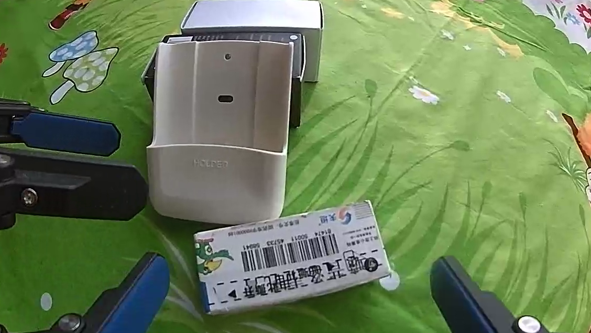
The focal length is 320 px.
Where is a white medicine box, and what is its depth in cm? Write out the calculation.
Location: (291, 261)
Opposite edges: (284, 216), (299, 300)
Span in pixels = √((299 − 284)² + (300 − 216)²) = 85 px
True span ≈ 3.3 cm
Depth = focal length × true span / span in pixels = 320 × 3.3 / 85 = 12.4 cm
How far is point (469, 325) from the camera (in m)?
0.08
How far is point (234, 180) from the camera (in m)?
0.13
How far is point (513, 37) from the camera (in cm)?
26.3
